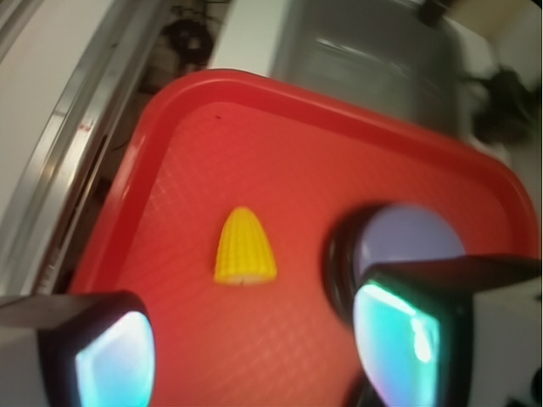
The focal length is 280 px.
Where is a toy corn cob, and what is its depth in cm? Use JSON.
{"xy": [246, 262], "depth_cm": 13.6}
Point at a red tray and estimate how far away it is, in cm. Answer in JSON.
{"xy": [225, 140], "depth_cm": 18.2}
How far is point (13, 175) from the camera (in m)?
0.15
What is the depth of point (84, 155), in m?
0.15
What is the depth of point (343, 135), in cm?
19.7
